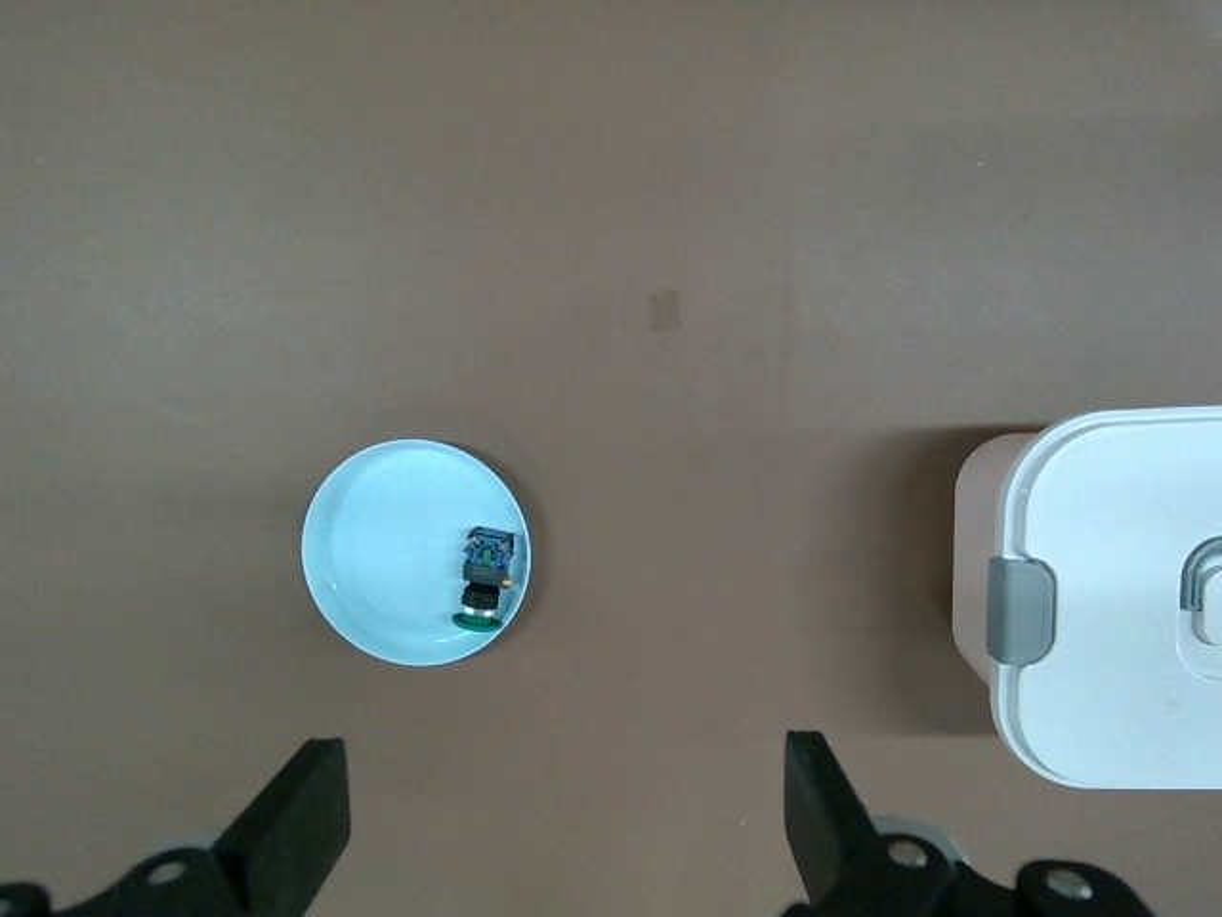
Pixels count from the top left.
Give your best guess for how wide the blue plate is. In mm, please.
185 mm
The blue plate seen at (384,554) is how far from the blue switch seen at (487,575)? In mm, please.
96 mm
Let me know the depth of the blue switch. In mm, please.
576 mm
